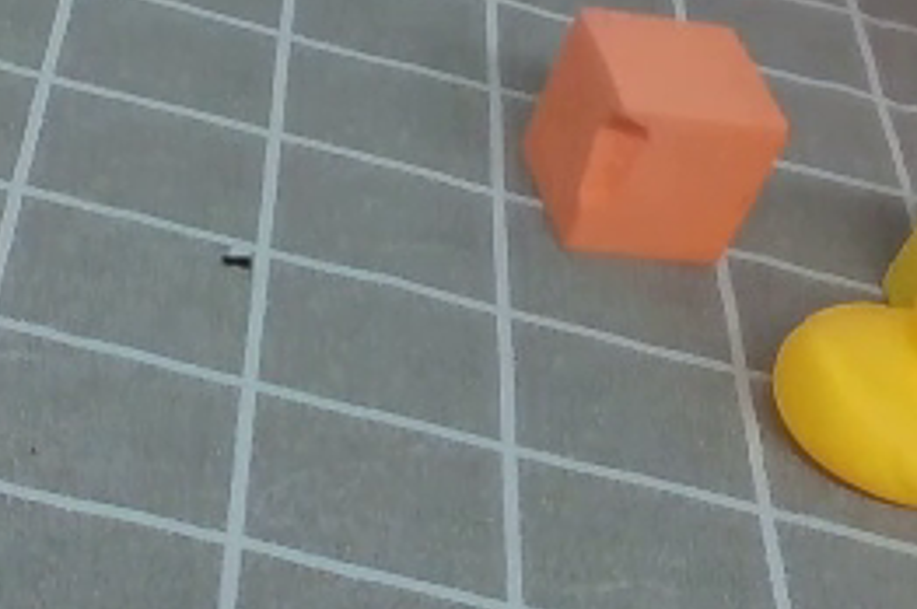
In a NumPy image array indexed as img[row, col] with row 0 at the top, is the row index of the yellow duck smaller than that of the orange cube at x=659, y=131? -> no
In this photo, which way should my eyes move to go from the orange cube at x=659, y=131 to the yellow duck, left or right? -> right
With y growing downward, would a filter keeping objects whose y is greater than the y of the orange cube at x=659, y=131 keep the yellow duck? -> yes
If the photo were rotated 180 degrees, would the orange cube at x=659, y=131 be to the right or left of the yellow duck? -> right
